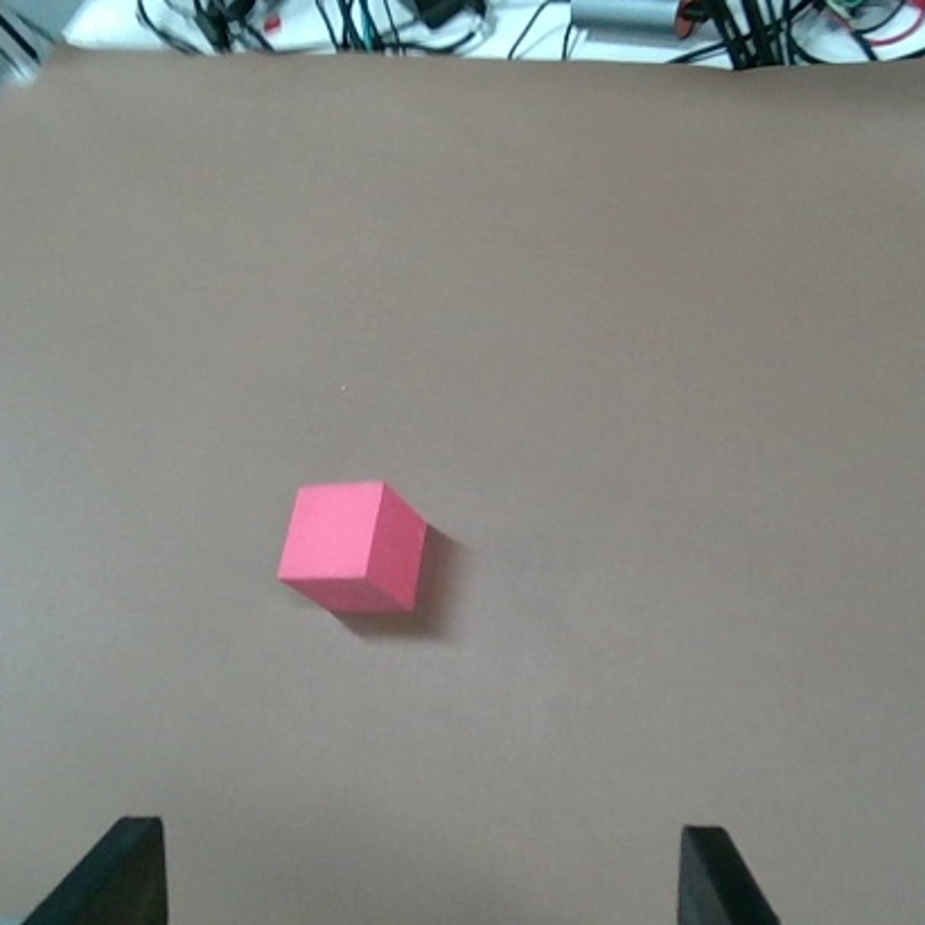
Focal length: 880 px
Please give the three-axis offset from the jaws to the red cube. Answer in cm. left by 5.8 centimeters; up by 3.0 centimeters; forward by 32.4 centimeters
